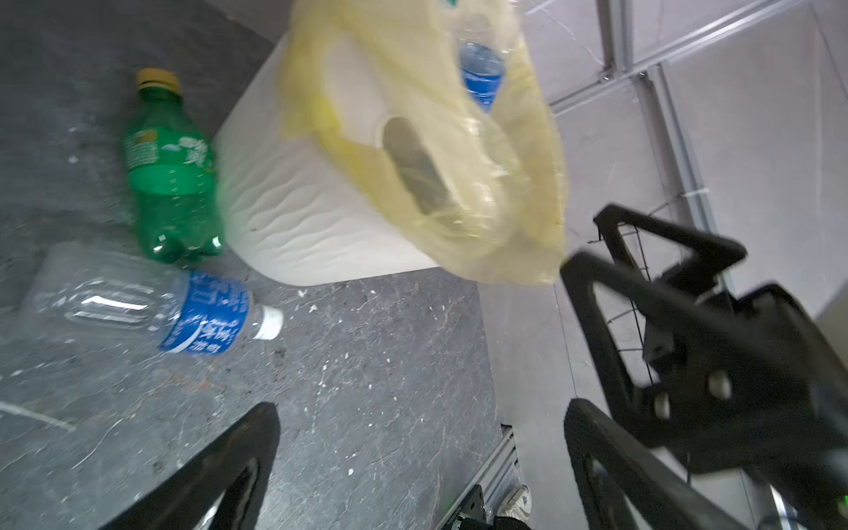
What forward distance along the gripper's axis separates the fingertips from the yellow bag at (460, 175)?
8.6 cm
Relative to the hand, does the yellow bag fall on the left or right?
Right
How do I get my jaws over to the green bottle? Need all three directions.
Left 20.5 cm, then up 4.6 cm, then forward 19.1 cm
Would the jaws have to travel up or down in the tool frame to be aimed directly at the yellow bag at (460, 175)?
Up
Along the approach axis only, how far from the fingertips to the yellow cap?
24.0 cm
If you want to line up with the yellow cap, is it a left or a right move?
Left
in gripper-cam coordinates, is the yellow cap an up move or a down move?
Up
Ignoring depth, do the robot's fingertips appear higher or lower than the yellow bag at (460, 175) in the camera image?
Lower
